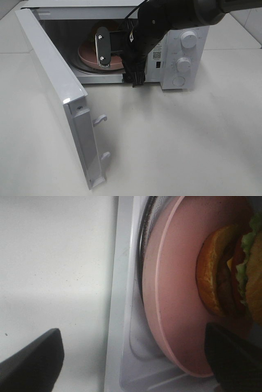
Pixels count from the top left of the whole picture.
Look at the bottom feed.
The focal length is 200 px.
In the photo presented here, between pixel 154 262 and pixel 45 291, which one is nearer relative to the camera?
pixel 154 262

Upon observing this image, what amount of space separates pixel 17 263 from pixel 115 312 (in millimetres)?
93

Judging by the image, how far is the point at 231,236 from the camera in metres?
0.217

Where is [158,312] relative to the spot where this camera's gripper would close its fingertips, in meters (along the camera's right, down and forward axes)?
(0.020, -0.012, 0.034)

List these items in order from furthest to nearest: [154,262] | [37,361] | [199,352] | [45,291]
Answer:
[199,352]
[45,291]
[154,262]
[37,361]

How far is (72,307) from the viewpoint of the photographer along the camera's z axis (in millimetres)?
196

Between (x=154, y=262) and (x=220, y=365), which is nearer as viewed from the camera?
(x=220, y=365)

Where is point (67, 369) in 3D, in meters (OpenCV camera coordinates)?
(-0.062, 0.080, 0.200)

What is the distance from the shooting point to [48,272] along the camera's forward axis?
0.594 ft

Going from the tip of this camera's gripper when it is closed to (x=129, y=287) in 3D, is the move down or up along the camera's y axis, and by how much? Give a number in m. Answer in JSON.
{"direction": "up", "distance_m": 0.031}

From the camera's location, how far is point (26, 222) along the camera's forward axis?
16.6 centimetres

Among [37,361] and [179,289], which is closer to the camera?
[37,361]

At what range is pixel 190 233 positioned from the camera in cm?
21.5

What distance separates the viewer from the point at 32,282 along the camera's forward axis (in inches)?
6.85

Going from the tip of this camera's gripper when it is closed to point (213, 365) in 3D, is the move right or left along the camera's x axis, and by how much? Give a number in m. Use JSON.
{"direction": "right", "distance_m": 0.043}

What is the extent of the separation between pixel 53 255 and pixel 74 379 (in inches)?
4.87

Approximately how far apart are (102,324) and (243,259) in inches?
5.82

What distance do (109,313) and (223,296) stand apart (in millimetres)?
118

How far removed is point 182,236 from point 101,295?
104 millimetres

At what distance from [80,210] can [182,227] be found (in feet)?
0.328

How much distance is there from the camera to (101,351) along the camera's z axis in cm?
22.1

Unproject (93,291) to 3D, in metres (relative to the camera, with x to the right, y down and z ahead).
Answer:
(-0.038, 0.005, 0.211)

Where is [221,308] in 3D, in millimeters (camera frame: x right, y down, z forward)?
(96, 23, 217)

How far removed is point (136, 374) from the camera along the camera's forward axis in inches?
8.06

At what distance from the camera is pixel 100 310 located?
0.704 ft

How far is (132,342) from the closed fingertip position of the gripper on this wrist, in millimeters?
81

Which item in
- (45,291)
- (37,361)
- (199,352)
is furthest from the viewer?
(199,352)
